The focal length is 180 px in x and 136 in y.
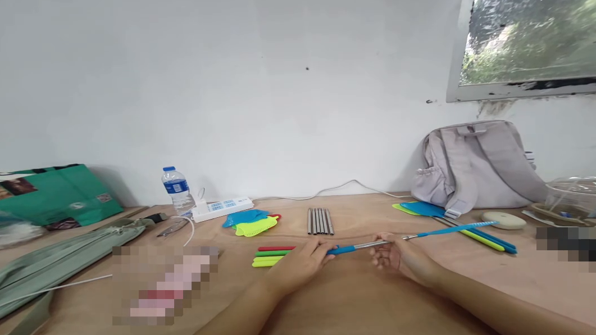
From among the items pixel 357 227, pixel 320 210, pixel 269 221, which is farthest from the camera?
pixel 320 210

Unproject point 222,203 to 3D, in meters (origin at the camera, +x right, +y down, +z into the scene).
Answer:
(-0.277, 0.181, 0.670)

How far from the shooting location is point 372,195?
2.287 ft

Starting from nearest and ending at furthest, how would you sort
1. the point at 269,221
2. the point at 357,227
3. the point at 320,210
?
the point at 357,227, the point at 269,221, the point at 320,210

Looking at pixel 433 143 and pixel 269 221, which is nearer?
pixel 269 221

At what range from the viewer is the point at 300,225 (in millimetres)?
502

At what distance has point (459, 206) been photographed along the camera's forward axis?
46.3cm

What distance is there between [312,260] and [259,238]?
23.1cm

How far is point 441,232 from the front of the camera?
1.034ft

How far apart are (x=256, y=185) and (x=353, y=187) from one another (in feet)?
1.31

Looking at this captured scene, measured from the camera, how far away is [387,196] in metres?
0.68

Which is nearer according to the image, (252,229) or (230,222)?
(252,229)

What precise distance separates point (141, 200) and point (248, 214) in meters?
0.55

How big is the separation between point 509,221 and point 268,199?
72.8 cm

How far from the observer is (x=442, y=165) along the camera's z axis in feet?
1.81

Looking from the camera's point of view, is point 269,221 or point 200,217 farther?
point 200,217

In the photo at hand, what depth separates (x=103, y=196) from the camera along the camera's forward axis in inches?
28.66

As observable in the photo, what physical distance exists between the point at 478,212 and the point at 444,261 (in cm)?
28.9

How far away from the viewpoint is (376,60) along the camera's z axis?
1.922 ft

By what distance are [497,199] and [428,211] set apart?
0.712ft

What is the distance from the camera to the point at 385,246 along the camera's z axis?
1.065 feet

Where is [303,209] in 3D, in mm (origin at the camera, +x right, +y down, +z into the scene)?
(21, 195, 612)

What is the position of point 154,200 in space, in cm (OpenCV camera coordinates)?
(-63.0, 19.7, 81.4)
